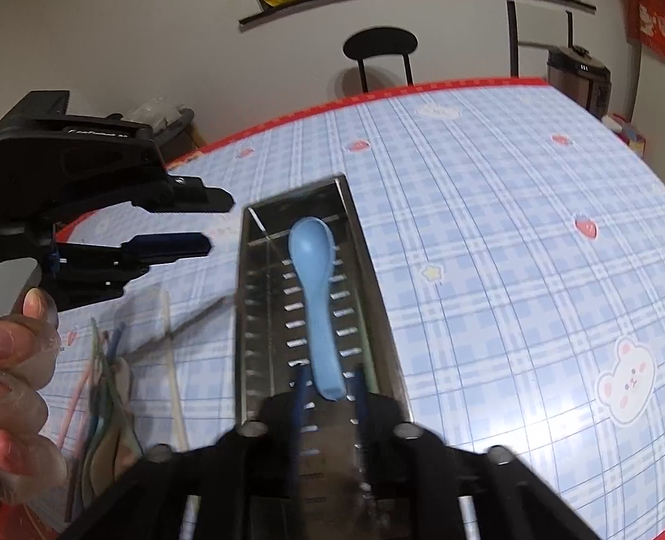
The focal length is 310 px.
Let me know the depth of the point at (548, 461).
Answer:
12.1 cm, roughly.
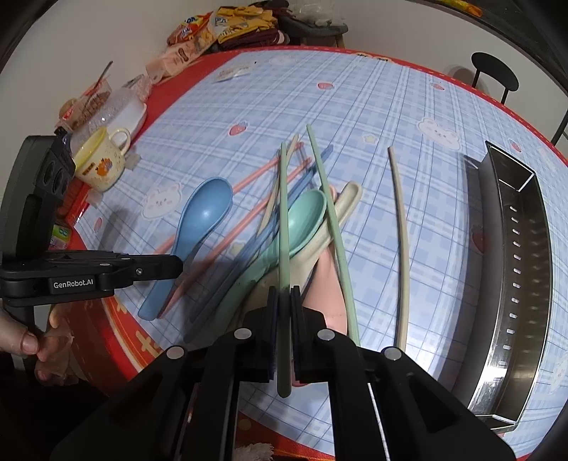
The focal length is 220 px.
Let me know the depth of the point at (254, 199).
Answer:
21.4 cm, roughly.
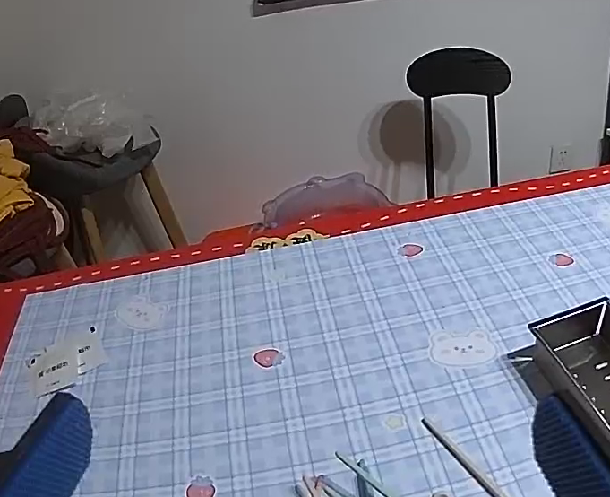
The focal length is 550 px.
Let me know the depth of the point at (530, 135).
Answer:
154.4 cm, roughly.
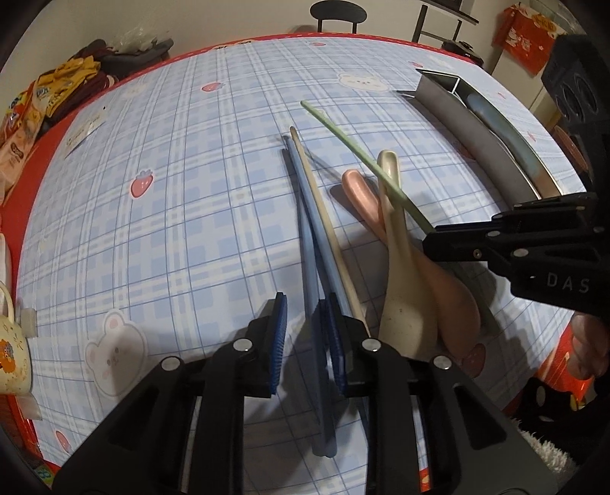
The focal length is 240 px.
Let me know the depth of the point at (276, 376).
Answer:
7.4 cm, roughly.
